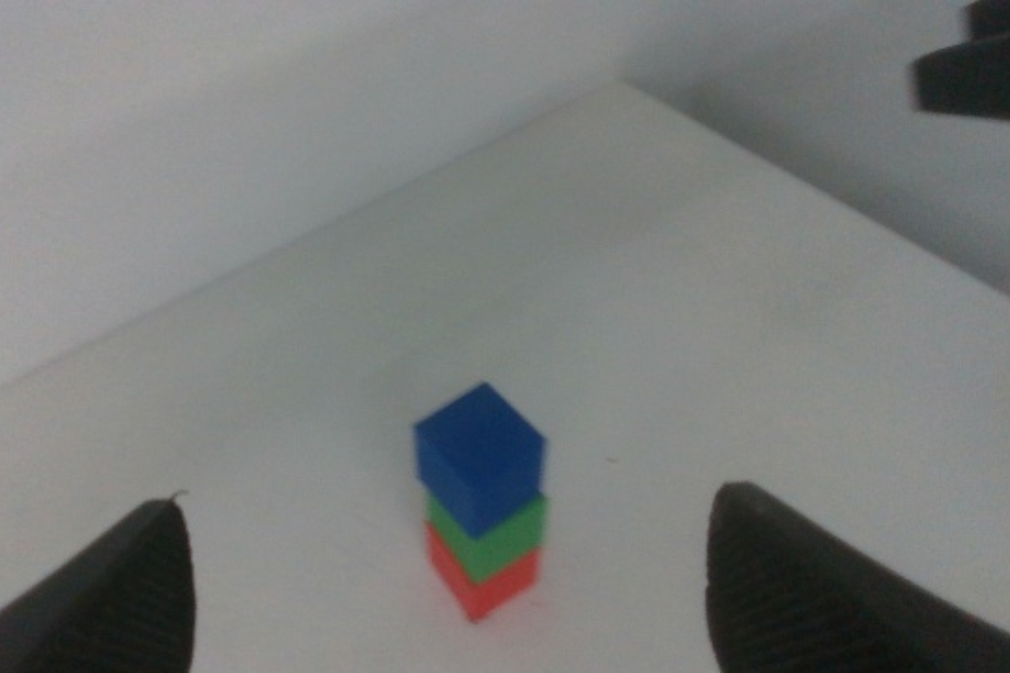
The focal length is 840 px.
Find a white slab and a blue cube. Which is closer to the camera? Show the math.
White slab: at (724, 337), depth ~ 65.1 cm
Blue cube: at (479, 445), depth ~ 42.9 cm
Comparison: 42.9 < 65.1
Closer to the camera: blue cube
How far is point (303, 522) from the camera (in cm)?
57.6
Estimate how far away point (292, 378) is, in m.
0.66
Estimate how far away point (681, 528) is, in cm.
55.1
